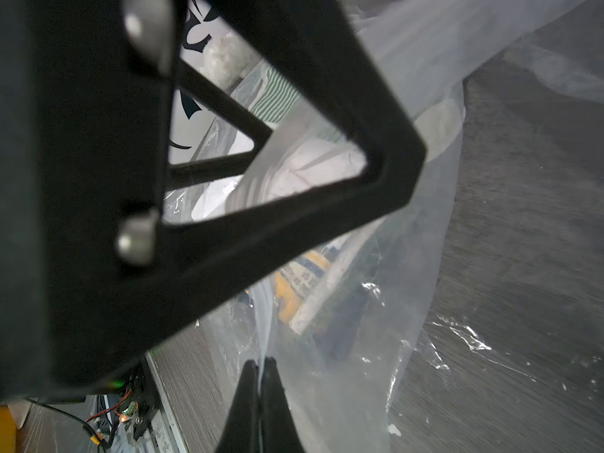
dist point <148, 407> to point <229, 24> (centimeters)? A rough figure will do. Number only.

49

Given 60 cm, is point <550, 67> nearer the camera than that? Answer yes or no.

yes

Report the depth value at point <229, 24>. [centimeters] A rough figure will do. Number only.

5

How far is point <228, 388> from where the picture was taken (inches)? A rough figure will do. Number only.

12

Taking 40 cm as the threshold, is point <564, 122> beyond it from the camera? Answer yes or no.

no

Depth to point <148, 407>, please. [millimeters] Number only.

362

